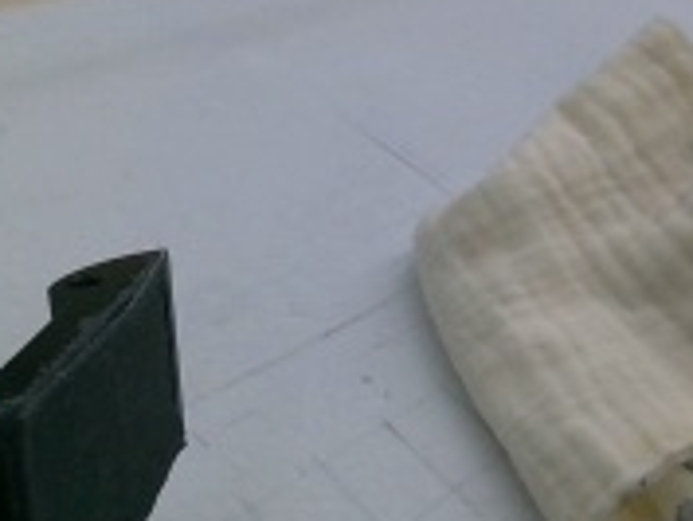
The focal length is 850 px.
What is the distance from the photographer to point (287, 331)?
22.9 cm

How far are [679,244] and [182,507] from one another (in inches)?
5.05

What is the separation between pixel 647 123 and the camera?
224mm

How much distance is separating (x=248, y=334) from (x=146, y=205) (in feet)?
0.216

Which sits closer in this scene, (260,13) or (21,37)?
(21,37)

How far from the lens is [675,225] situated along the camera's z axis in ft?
0.662

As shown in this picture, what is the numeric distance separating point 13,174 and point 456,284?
0.147 m

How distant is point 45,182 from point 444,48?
0.182 meters

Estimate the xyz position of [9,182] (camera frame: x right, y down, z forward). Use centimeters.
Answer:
(-10.4, -2.4, 27.2)

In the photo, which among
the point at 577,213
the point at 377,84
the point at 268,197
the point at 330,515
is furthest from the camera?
the point at 377,84

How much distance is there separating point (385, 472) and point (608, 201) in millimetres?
90

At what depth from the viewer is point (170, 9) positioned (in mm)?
378

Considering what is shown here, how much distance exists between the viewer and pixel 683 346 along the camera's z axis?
188mm

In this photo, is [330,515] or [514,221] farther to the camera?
[514,221]

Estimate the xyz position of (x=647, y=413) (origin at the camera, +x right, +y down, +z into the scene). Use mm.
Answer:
(65, 33, 178)

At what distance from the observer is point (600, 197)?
0.219 metres

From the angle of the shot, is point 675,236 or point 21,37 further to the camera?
point 21,37

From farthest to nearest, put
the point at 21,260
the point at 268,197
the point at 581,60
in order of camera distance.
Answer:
the point at 581,60 → the point at 268,197 → the point at 21,260

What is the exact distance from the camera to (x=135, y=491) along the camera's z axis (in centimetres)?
8.8

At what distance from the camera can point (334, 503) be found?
18.8 cm

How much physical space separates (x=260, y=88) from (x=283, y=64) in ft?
0.075

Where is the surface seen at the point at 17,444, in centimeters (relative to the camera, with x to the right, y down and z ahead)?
(-2.5, 1.4, 6.6)

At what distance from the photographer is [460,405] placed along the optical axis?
0.213 m
